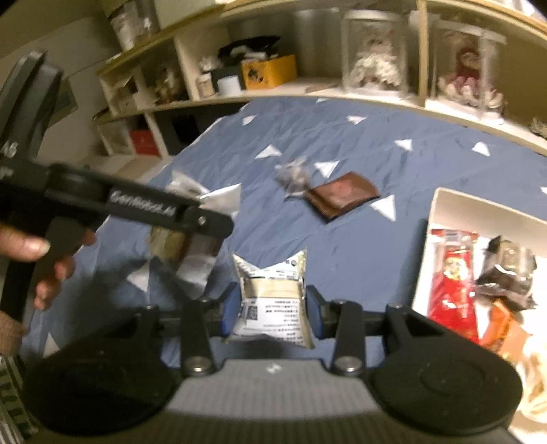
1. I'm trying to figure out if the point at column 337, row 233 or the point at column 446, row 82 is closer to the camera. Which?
point at column 337, row 233
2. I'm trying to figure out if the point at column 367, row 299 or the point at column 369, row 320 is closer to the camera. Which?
point at column 369, row 320
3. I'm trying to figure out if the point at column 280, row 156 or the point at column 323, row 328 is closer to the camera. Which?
point at column 323, row 328
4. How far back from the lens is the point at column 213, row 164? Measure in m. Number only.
0.397
